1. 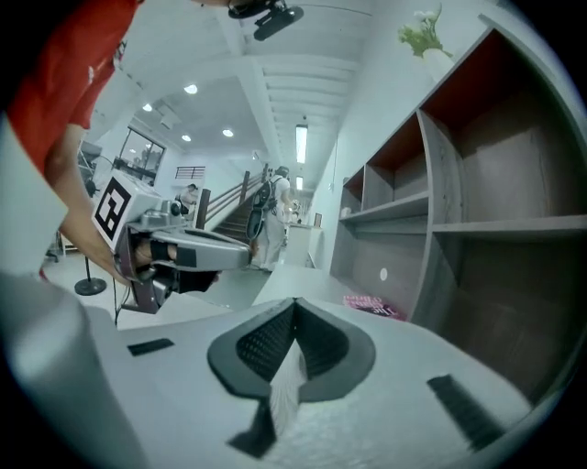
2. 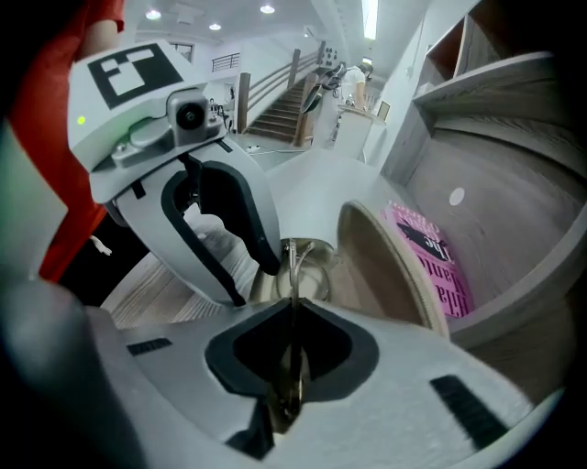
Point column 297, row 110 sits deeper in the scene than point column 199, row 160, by two hundred forty-seven centimetres.
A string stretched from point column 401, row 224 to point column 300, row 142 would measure two hundred eighty-eight centimetres.
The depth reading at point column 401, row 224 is twenty-one centimetres.
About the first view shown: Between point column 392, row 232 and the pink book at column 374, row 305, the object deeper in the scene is point column 392, row 232.
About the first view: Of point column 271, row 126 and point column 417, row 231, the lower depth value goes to point column 417, row 231.
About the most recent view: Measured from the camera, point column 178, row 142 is seven centimetres away.
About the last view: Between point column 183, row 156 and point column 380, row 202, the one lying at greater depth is point column 380, row 202.
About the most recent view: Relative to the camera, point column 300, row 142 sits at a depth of two hundred forty-nine centimetres.
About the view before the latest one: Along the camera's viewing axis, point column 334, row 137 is two hundred ten centimetres out.
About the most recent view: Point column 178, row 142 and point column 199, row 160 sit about two centimetres from each other.
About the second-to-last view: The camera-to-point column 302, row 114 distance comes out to one hundred ninety-four centimetres.
